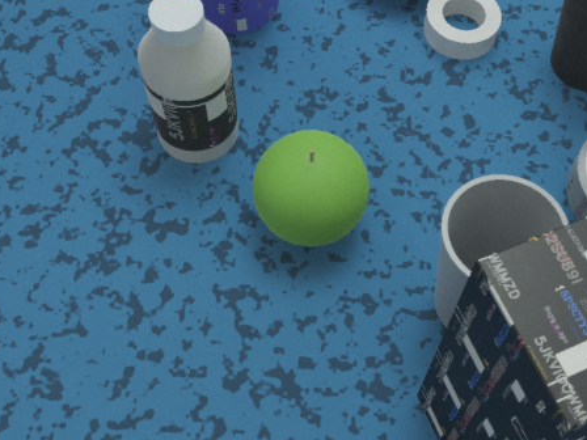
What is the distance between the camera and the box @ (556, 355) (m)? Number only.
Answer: 0.302
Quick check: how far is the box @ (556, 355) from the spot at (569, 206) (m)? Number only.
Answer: 0.266
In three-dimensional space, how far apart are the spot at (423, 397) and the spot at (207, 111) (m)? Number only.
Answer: 0.212
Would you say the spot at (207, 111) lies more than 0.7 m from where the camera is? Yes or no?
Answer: No.
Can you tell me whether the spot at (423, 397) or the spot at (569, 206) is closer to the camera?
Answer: spot at (423, 397)
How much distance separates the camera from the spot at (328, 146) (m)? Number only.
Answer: 0.493
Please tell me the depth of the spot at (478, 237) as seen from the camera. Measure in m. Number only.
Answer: 0.490
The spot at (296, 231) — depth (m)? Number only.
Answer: 0.493
